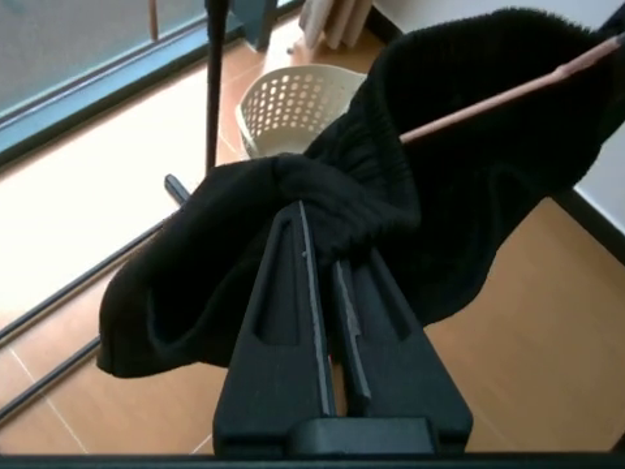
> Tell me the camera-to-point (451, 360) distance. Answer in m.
From where the picture was taken, point (451, 360) is about 1.29 m away.
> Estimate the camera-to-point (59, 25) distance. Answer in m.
Point (59, 25) has a depth from the camera of 1.08 m.
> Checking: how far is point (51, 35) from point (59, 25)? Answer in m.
The distance from point (51, 35) to point (59, 25) is 0.04 m.
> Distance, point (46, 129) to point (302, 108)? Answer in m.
Point (46, 129) and point (302, 108) are 0.76 m apart.
